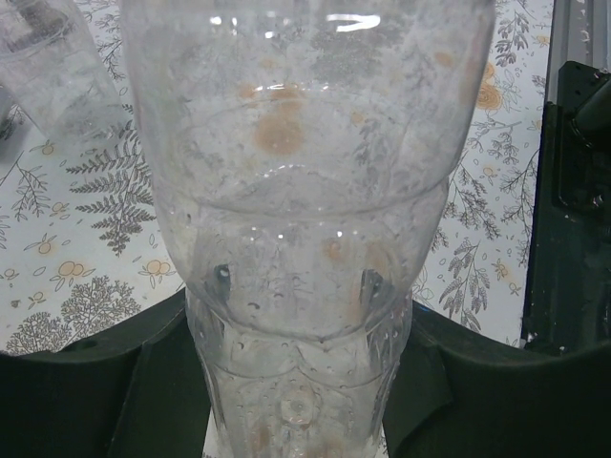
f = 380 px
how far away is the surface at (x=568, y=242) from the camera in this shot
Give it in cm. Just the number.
31.7
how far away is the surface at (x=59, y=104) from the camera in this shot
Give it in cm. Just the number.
27.3
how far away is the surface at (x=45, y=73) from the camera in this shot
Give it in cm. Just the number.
24.2
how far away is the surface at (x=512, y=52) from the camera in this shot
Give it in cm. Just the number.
41.4
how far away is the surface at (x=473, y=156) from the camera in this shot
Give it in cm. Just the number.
34.4
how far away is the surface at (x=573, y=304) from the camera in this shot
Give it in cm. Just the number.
29.3
